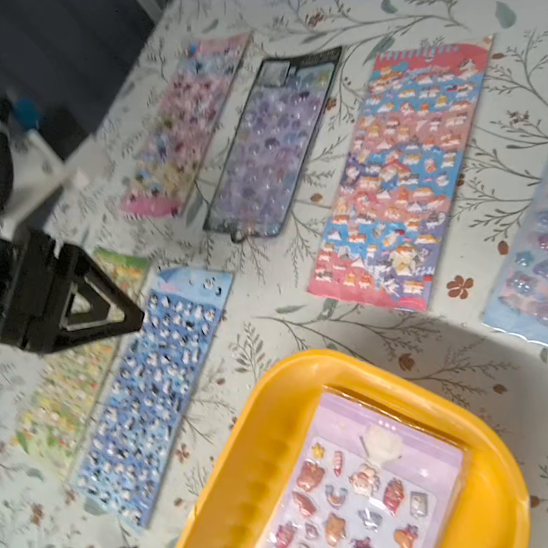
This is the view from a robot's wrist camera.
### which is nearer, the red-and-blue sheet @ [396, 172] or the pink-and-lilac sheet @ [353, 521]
pink-and-lilac sheet

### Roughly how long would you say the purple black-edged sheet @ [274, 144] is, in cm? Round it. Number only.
19

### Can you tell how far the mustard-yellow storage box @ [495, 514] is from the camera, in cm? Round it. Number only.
25

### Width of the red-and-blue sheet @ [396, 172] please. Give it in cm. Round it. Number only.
9

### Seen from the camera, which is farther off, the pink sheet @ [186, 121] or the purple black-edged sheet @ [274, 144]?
pink sheet

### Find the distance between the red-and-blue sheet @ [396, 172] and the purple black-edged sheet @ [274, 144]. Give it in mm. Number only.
131

